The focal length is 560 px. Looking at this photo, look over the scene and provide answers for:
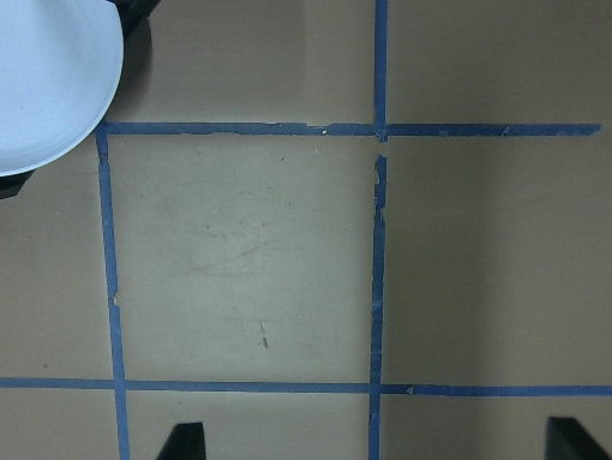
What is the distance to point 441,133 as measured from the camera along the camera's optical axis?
0.472 meters

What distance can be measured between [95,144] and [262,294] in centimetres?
19.6

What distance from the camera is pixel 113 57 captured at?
437 mm

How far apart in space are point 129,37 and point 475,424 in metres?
0.466

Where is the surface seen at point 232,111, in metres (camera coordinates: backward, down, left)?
(-0.479, -0.102, 0.063)

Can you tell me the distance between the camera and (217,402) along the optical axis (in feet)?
1.750

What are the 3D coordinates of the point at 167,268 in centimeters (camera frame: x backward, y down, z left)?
(-51.0, 3.5, 12.6)

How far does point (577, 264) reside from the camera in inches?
19.15

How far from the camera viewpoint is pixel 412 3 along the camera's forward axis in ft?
1.485

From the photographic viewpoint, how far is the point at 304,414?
531 mm

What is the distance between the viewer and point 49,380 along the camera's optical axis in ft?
1.767

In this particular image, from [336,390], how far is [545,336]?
0.199 m

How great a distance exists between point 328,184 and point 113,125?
19.2 cm

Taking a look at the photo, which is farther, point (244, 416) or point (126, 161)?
point (244, 416)

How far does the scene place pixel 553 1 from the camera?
1.458 feet

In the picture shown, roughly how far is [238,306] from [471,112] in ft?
0.879

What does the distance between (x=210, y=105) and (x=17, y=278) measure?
0.789 feet

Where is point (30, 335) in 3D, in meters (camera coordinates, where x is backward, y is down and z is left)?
(-0.531, 0.099, 0.258)

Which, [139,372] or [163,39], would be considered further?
[139,372]

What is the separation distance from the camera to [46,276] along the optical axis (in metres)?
0.518

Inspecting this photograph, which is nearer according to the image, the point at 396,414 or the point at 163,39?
the point at 163,39
